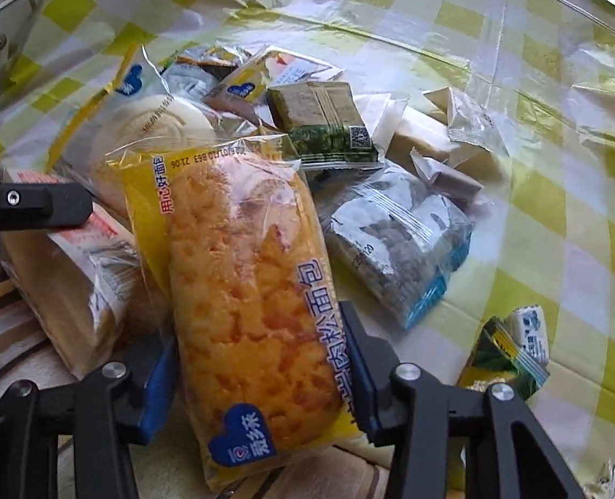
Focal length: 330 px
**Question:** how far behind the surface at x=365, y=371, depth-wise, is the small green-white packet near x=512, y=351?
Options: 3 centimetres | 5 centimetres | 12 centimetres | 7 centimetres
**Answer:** 5 centimetres

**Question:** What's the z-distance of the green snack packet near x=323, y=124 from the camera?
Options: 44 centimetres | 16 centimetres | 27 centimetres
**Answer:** 16 centimetres

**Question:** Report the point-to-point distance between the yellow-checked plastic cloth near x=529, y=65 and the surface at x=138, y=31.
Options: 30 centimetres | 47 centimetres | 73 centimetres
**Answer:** 47 centimetres

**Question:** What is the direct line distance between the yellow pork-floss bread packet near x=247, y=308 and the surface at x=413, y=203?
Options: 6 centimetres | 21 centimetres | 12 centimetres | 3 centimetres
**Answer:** 12 centimetres

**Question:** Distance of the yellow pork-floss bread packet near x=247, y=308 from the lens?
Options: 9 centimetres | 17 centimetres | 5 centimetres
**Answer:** 9 centimetres

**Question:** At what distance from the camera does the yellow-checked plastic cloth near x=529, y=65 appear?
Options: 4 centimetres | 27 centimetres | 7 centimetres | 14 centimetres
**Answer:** 27 centimetres

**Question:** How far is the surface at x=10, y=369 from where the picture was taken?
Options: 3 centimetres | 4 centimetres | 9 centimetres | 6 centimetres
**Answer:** 9 centimetres

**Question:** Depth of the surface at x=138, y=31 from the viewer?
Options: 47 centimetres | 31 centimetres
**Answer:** 31 centimetres

